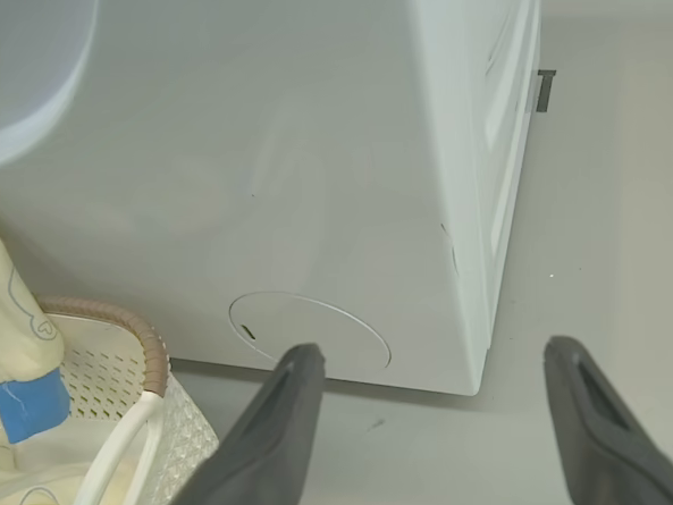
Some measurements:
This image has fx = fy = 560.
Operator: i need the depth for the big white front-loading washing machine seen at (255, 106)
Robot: Roughly 8.9 in
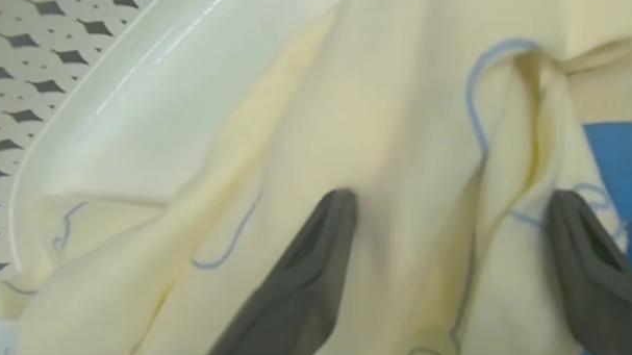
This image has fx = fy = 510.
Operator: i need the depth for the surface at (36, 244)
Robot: Roughly 8.1 in
